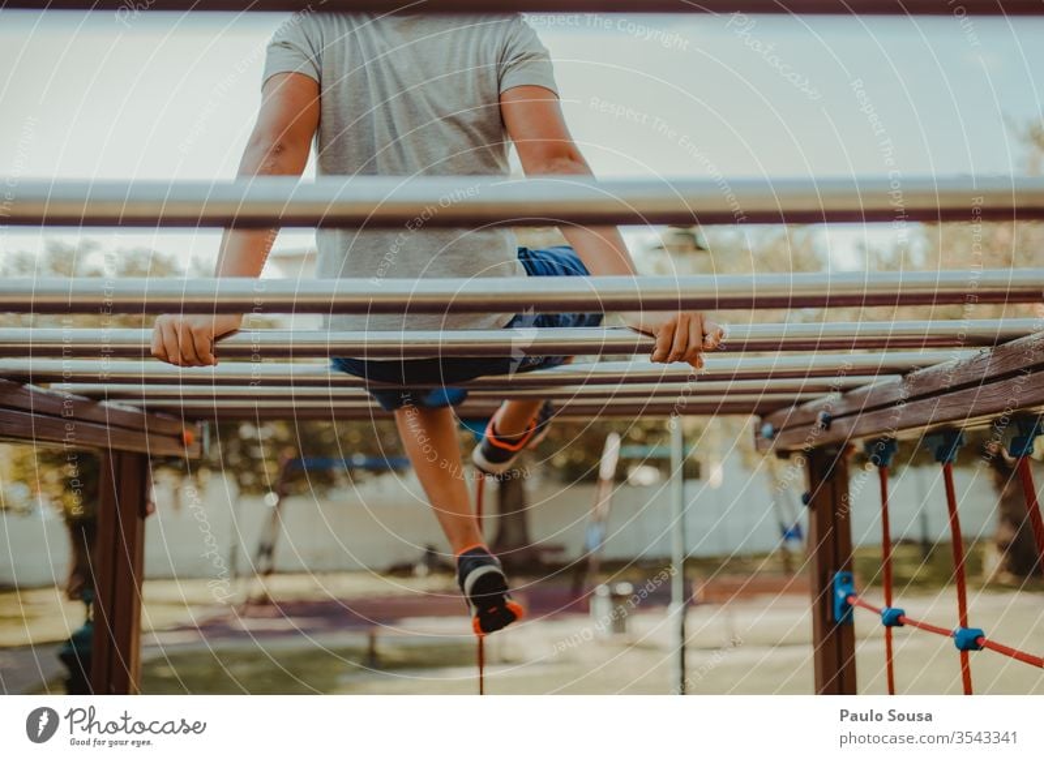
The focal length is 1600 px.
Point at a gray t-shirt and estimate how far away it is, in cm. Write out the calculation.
Position in the image: (411, 133)
Edge pixels: (403, 16), (427, 326)
Apparent size = √((427 - 403)² + (326 - 16)²) = 311 px
Real size ≈ 54.6 cm
Distance = focal length · real size / apparent size = 1600 · 54.6 / 311 = 280.9 cm
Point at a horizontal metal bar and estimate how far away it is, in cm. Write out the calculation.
Position in the image: (564, 390)
Edge pixels: (68, 390), (877, 377)
Apparent size = √((877 - 68)² + (390 - 377)²) = 809 px
Real size ≈ 173.3 cm
Distance = focal length · real size / apparent size = 1600 · 173.3 / 809 = 342.7 cm
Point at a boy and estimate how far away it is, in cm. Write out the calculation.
Position in the image: (424, 133)
Edge pixels: (377, 18), (518, 613)
Apparent size = √((518 - 377)² + (613 - 18)²) = 611 px
Real size ≈ 107.0 cm
Distance = focal length · real size / apparent size = 1600 · 107.0 / 611 = 280.2 cm
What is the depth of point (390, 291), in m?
2.323
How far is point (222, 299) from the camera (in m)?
2.292
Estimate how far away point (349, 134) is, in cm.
280.2
